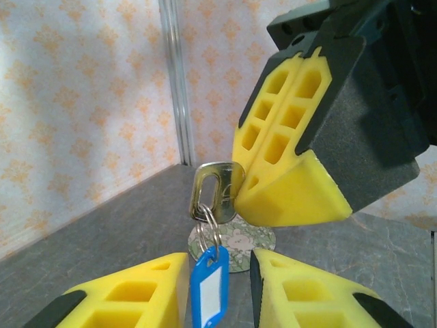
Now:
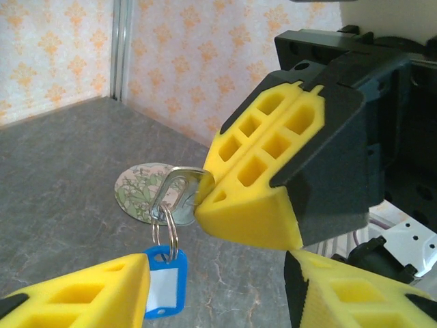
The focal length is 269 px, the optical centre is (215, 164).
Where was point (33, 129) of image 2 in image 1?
[121, 202]
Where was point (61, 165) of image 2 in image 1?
[143, 229]
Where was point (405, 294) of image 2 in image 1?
on the gripper
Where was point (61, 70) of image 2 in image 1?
[138, 150]
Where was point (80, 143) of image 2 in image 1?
[157, 207]
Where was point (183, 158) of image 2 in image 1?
hidden
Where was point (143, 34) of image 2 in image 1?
[198, 104]
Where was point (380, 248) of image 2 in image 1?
out of view
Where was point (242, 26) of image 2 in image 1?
hidden
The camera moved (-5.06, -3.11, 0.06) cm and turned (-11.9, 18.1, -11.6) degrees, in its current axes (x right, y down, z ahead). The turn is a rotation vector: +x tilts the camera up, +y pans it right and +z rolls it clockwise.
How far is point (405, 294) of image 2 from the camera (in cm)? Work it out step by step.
In image 1: it moves with the camera, so can't triangulate
Depth by eye: about 6.1 cm
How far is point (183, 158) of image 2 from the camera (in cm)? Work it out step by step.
In image 1: hidden, so can't triangulate
Depth by eye: about 67.6 cm
